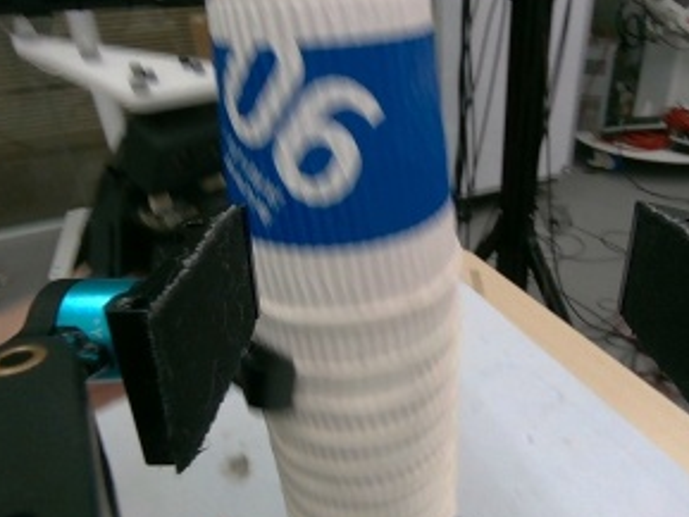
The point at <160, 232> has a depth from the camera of 20.7cm.
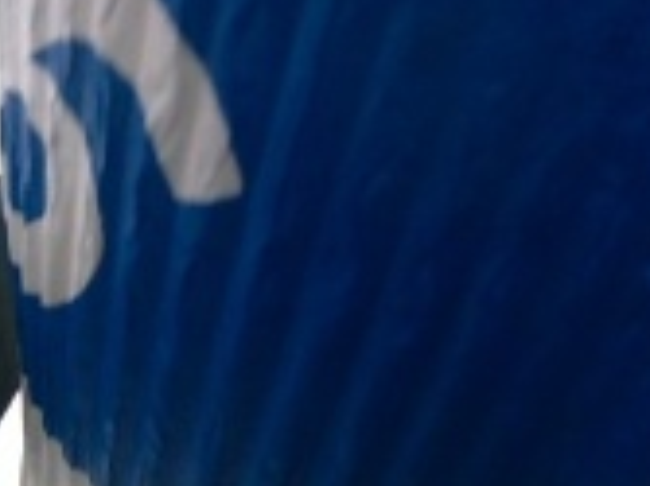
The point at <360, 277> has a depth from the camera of 5.8cm.
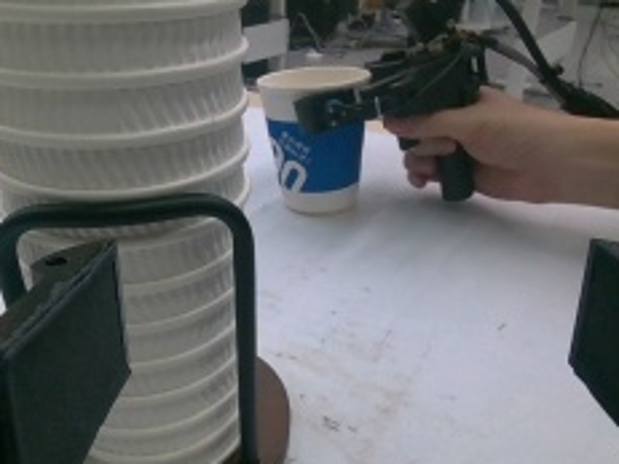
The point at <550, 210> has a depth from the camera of 46.1cm.
